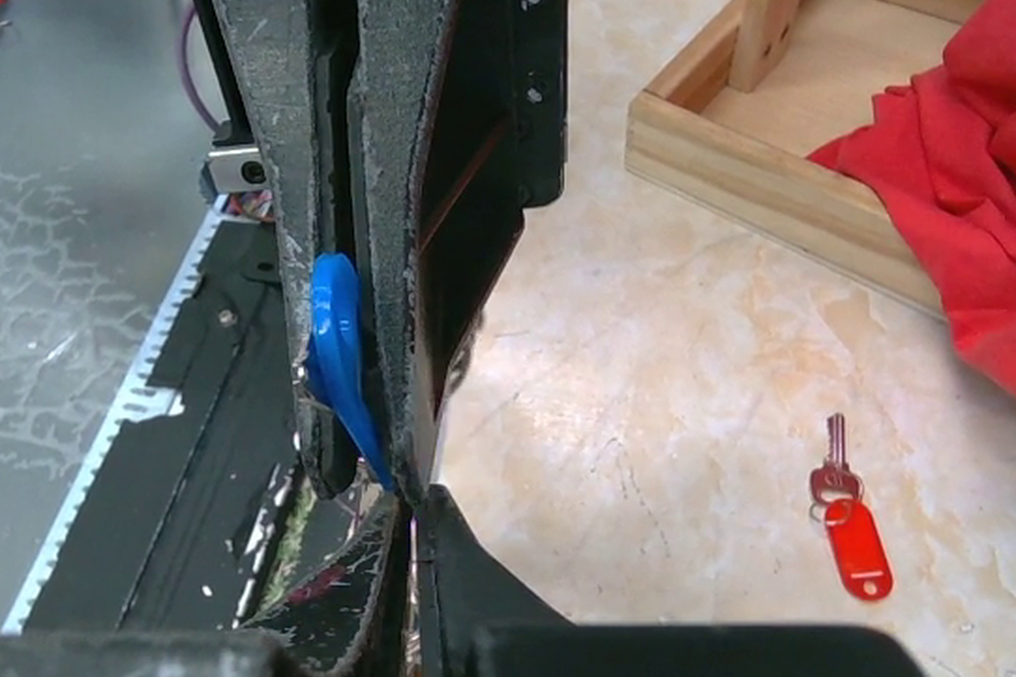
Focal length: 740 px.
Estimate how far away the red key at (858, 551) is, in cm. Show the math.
True size ≈ 4.8 cm
Edge pixels: (841, 499), (874, 599)
Size in the image = √((874 - 841)² + (599 - 499)²) = 105 px
Distance = focal length · true size / size in the image = 740 · 4.8 / 105 = 33.8 cm
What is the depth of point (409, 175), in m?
0.102
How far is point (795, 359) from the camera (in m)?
0.397
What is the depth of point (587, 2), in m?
0.562
